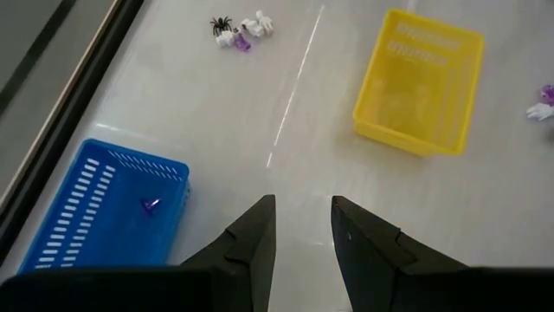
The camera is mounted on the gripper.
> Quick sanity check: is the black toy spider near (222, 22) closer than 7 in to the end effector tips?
Nope
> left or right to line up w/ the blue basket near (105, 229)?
Left
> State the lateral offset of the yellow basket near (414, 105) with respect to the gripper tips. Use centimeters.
15.5 cm to the right
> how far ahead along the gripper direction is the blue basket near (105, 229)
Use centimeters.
16.2 cm
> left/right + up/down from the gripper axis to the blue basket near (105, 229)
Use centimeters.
20.1 cm to the left / 12.0 cm down
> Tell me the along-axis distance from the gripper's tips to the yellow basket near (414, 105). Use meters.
0.251 m
